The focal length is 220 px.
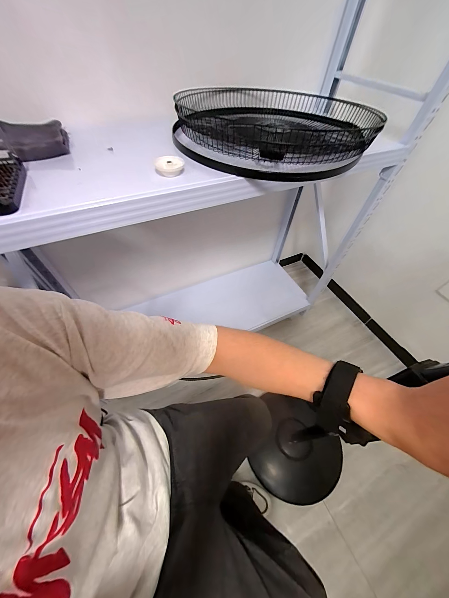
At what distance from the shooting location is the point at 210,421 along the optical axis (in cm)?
56.2

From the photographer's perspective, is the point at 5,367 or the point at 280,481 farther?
the point at 280,481

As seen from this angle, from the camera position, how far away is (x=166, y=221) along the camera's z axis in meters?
0.939

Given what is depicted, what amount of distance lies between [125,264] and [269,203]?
0.755 metres

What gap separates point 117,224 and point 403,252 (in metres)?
1.351

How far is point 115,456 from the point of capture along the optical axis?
0.375 metres

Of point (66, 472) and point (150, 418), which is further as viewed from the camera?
point (150, 418)

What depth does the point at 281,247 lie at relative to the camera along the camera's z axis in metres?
1.384

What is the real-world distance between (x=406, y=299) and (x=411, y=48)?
112.1 cm

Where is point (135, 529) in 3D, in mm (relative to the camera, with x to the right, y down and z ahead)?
(-135, 351, 333)

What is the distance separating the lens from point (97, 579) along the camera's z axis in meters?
0.250

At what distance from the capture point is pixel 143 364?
26.7 cm

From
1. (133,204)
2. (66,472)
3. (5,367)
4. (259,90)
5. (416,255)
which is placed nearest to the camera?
(5,367)

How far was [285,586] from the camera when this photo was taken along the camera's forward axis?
41.9 cm

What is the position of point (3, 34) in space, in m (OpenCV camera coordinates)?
(-0.440, -0.528, 0.435)

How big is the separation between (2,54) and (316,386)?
0.897m

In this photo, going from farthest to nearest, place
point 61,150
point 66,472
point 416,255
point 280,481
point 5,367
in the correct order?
point 416,255
point 280,481
point 61,150
point 66,472
point 5,367

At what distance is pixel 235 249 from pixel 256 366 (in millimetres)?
981

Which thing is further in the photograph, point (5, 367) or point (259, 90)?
point (259, 90)

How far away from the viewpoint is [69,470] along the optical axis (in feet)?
0.734

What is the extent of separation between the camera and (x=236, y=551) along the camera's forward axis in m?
0.427

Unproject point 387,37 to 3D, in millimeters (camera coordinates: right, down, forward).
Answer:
(648, -1043, 871)

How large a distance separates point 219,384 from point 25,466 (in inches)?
36.71
